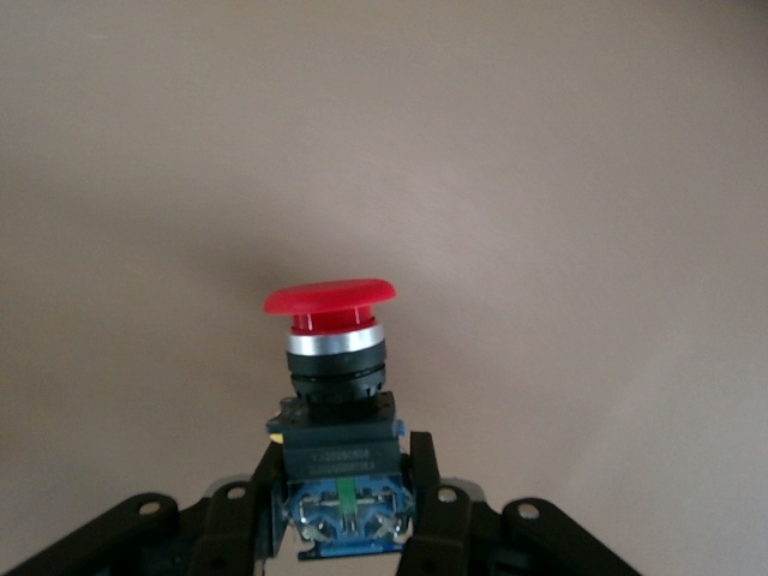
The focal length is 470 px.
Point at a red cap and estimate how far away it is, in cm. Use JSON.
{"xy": [334, 306], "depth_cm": 13.5}
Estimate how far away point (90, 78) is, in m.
0.297
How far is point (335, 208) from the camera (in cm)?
31.5
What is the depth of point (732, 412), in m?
0.347
